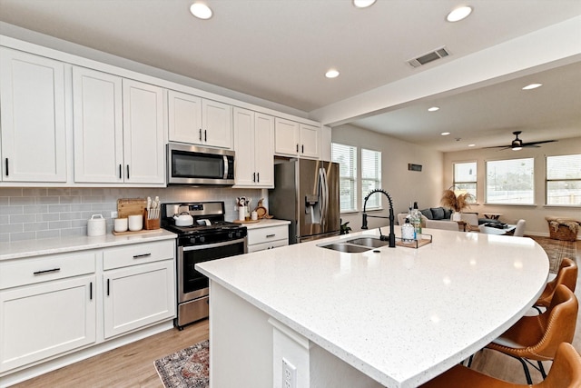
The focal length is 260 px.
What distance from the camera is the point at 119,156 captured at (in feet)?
7.84

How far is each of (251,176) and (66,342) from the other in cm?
223

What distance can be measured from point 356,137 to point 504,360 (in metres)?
4.30

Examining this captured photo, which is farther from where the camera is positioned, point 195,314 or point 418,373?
point 195,314

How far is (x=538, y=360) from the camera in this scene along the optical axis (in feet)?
3.81

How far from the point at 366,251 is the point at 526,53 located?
88.5 inches

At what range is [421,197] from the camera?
7.93 m

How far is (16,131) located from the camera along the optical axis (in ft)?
6.37

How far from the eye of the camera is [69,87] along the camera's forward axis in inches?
84.2

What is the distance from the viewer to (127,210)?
268cm

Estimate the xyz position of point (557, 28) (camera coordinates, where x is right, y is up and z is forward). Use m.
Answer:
(2.17, 1.34, 2.14)

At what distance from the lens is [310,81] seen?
3191 millimetres

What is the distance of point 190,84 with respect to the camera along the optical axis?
3119 millimetres

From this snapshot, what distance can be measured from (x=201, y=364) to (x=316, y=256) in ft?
4.16

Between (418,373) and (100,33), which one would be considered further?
(100,33)

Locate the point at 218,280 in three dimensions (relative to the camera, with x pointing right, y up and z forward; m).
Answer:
(-0.36, -0.43, 1.30)

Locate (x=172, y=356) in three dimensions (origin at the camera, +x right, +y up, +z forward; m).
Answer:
(-0.94, -1.29, 2.09)

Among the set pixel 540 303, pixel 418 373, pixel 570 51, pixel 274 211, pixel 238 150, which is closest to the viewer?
pixel 418 373

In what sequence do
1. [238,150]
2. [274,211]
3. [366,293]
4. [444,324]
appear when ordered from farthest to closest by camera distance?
1. [274,211]
2. [238,150]
3. [366,293]
4. [444,324]

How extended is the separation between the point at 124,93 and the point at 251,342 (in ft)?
7.87

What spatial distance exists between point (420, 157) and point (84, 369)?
329 inches

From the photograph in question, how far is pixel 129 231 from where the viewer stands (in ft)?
8.42

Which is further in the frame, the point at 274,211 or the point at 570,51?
the point at 274,211
